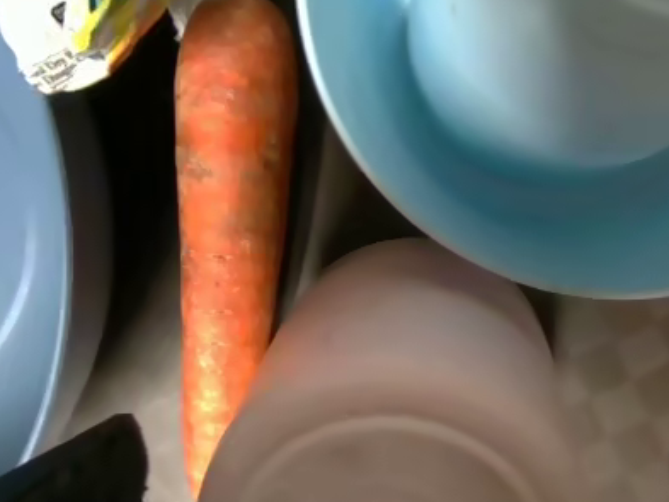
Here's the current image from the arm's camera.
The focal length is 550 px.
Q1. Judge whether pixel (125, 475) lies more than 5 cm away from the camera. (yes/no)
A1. yes

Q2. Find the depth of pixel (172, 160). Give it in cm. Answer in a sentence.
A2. In this image, the depth of pixel (172, 160) is roughly 15.9 cm.

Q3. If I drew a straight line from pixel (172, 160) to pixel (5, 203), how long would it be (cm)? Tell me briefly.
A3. From pixel (172, 160) to pixel (5, 203) it is 4.7 cm.

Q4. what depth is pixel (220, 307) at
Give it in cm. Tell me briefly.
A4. The photo places pixel (220, 307) at a depth of 13.6 cm.

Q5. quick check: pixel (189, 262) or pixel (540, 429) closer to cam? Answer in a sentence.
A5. Of pixel (540, 429) and pixel (189, 262), the one nearer the lens is pixel (540, 429).

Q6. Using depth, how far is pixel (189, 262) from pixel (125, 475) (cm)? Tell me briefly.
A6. As the crow flies, pixel (189, 262) to pixel (125, 475) is 5.4 cm.

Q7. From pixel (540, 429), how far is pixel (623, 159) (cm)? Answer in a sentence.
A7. The direct distance between pixel (540, 429) and pixel (623, 159) works out to 8.6 cm.

